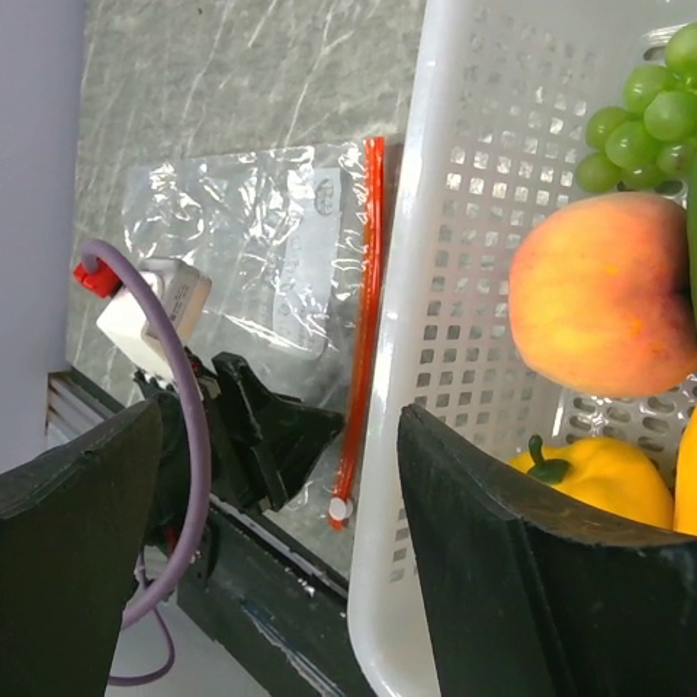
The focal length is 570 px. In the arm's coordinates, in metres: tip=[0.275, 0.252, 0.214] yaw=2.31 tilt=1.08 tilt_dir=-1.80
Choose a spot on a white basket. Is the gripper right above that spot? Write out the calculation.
White basket: pixel (511, 73)
Where the gripper would land: (525, 374)
Gap right in the picture ~ -0.002 m
Gap up in the picture ~ 0.124 m
Picture right, in the arm's axes = (cos(yaw), sin(yaw)) = (cos(2.31), sin(2.31)) = (-0.674, 0.739)
Picture up, in the arm's axes = (-sin(yaw), cos(yaw)) = (-0.739, -0.674)
Move = gap right * picture right + gap up * picture up = -0.002 * (-0.674, 0.739) + 0.124 * (-0.739, -0.674) = (-0.090, -0.085) m
Target = tip + move = (0.275, 0.252) + (-0.090, -0.085) = (0.185, 0.167) m
Length of the move = sqrt((-0.090)**2 + (-0.085)**2) = 0.124 m
Lined up (within 0.02 m)? 0.124 >= 0.02, so no
